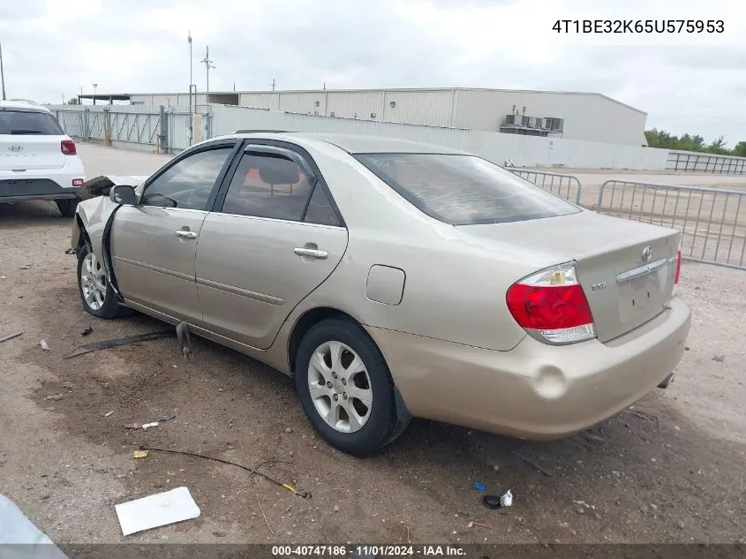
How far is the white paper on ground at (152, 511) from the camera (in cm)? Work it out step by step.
Opposite edges: (118, 521), (194, 500)
Physical size ≈ 34.8 cm
Apparent size = sqrt((194 - 118)^2 + (521 - 500)^2) = 79 px
Focal length ≈ 620 px
Distance from the camera = focal length * physical size / apparent size = 620 * 34.8 / 79 = 273.1 cm
